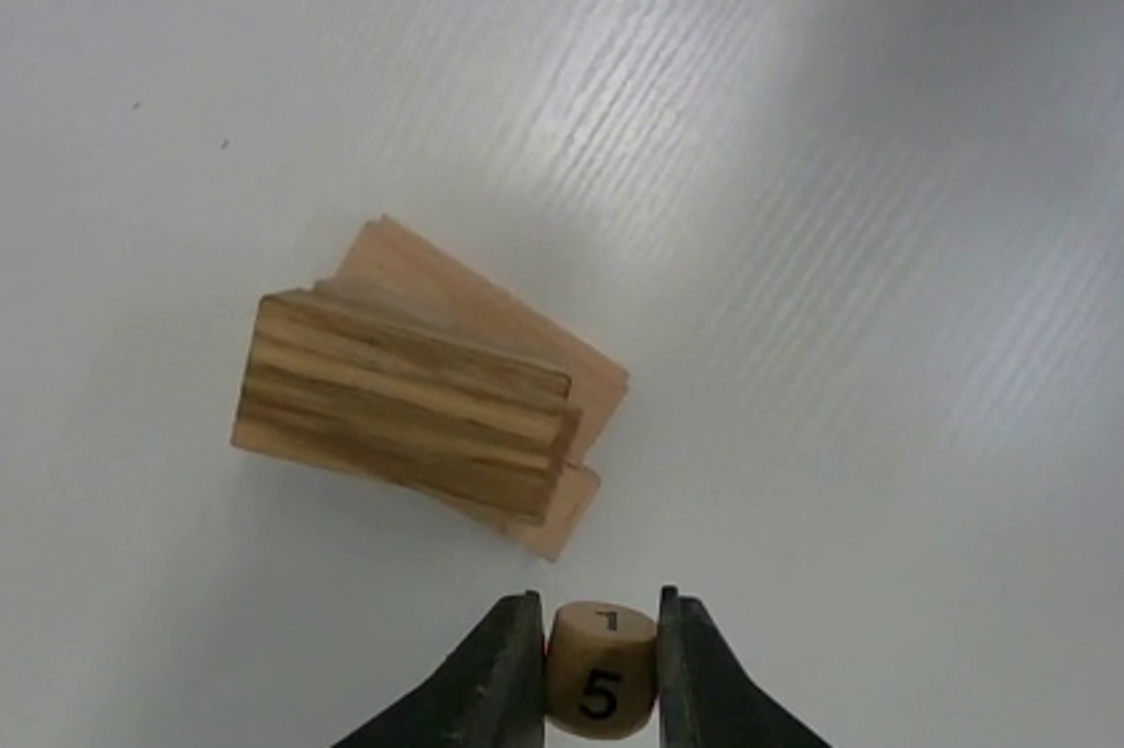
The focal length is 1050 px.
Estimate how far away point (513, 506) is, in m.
0.205
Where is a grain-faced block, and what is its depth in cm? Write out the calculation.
Pixel: (367, 391)
Endpoints: (388, 480), (429, 325)
Span in pixels = √((429 - 388)² + (480 - 325)²) = 160 px
Actual span ≈ 3.1 cm
Distance = focal length × actual span / span in pixels = 1050 × 3.1 / 160 = 20.3 cm
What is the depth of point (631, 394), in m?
0.289
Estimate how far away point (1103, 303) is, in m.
0.298
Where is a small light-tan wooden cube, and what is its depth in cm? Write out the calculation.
Pixel: (599, 671)
Endpoints: (545, 670), (655, 670)
Span in pixels = 655 - 545 = 110 px
Actual span ≈ 1.1 cm
Distance = focal length × actual span / span in pixels = 1050 × 1.1 / 110 = 10.5 cm
